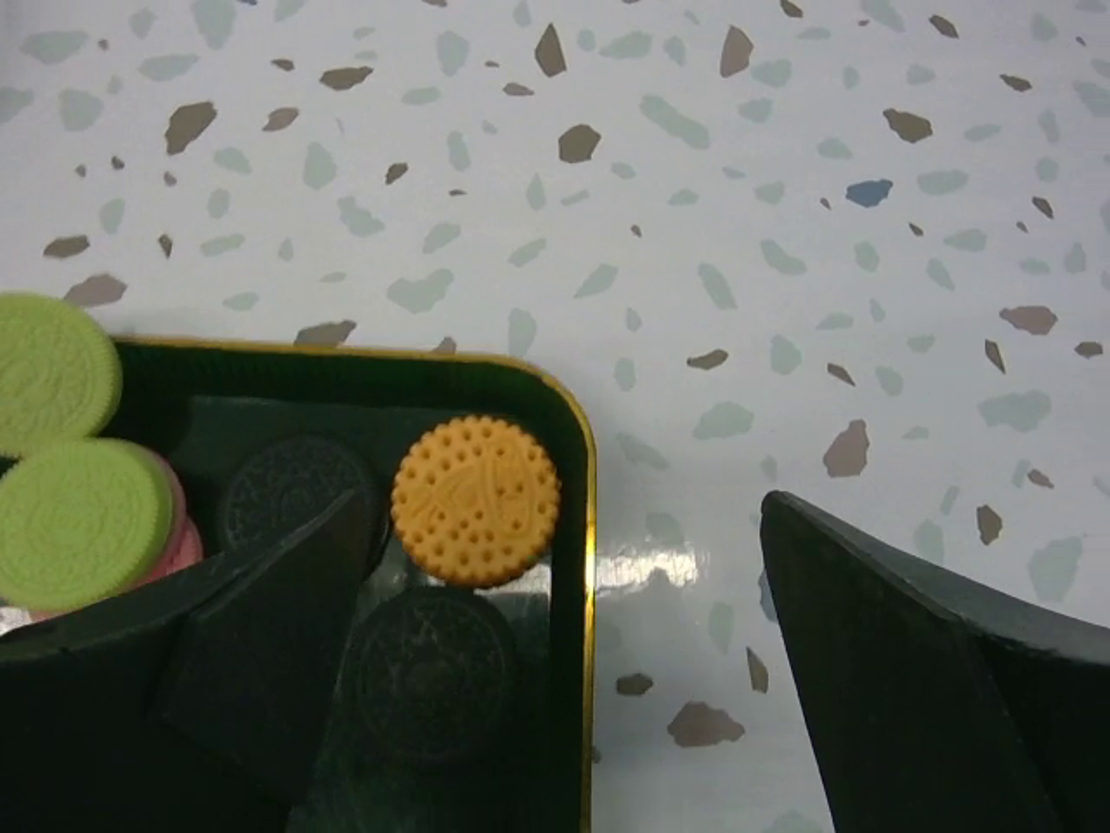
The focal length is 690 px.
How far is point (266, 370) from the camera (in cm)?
19.9
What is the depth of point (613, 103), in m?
0.26
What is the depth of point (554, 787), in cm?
17.7
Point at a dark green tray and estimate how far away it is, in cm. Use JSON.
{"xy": [205, 403], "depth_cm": 20.7}
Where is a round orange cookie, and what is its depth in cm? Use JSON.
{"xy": [476, 486], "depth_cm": 19.1}
